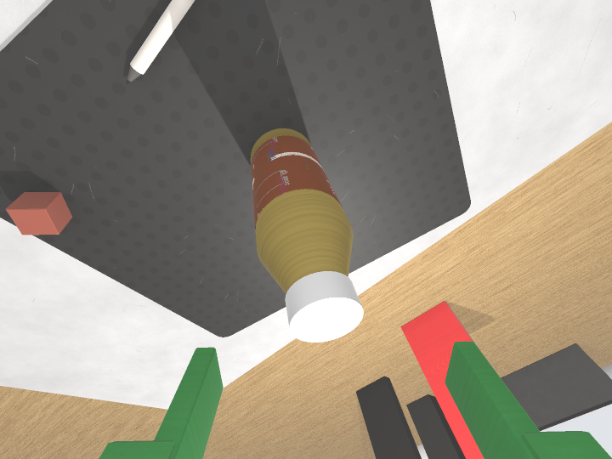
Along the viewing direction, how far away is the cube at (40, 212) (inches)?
Approx. 7.5 inches.
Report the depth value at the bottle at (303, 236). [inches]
Approx. 4.8 inches.
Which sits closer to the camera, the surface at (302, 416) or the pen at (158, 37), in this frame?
The pen at (158, 37).
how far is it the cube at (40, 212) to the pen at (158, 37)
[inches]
Approx. 5.6 inches.
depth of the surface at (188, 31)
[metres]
Approx. 0.163 metres.
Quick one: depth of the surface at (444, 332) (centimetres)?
Approx. 148.3 centimetres.
